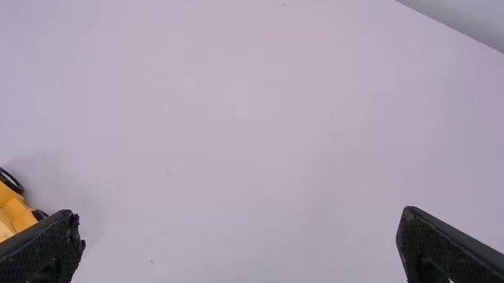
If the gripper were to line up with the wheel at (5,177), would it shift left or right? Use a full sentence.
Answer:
In the photo, the wheel at (5,177) is found to the left of the gripper.
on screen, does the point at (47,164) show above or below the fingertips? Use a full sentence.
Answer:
The point at (47,164) appears above the fingertips in the photo.
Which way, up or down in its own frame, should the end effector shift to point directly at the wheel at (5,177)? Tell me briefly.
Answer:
Move the gripper down.
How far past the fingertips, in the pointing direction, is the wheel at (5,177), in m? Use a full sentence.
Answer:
Along where the gripper points, the separation between its tips and the wheel at (5,177) is 0.106 m.
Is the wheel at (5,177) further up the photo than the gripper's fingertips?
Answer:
Yes.
